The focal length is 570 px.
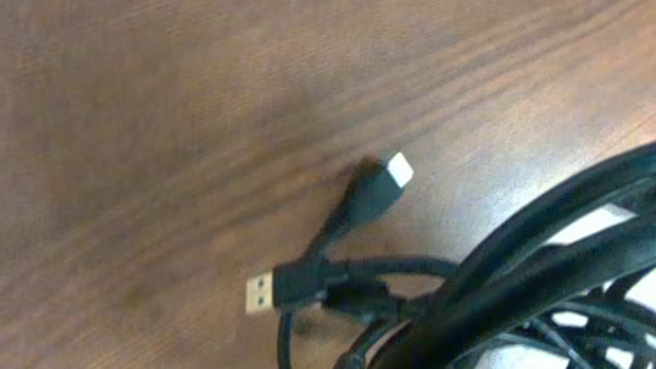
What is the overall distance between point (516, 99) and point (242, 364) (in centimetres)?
21.3

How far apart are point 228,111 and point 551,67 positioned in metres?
0.21

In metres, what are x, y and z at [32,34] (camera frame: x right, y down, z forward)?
(-0.121, -0.062, 0.252)

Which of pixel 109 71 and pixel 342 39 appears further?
pixel 342 39

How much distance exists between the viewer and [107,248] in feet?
0.81

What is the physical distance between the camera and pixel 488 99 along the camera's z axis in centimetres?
32.7

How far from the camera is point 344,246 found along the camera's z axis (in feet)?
0.93

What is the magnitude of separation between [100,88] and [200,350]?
12.0 centimetres

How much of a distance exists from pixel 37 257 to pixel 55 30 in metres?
0.09

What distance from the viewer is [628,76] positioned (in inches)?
14.63

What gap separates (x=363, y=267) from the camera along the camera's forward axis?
27.2cm

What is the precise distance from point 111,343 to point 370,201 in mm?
130

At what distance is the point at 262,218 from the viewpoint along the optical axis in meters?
0.27

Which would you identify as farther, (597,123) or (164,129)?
(597,123)

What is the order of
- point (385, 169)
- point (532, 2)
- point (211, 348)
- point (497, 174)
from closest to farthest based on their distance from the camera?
point (211, 348) < point (385, 169) < point (497, 174) < point (532, 2)

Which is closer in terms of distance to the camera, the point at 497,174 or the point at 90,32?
the point at 90,32

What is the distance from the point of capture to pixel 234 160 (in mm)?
271

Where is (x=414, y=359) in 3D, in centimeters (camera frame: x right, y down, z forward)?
(1.3, 2.5, 8.1)

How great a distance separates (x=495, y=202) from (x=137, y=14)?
8.07 inches

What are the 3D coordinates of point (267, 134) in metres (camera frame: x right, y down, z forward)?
(-0.028, -0.024, 0.278)

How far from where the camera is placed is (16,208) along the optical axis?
240 mm

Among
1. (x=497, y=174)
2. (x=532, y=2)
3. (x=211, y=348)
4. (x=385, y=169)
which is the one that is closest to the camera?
(x=211, y=348)

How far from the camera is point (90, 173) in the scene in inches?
9.86
